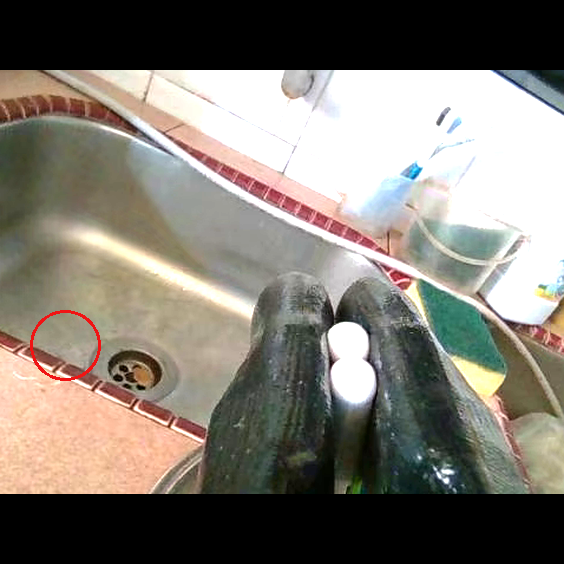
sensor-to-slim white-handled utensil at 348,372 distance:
7 cm
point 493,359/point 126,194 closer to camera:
Point 493,359
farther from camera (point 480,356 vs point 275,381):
Point 480,356
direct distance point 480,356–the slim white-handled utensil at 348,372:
33 cm
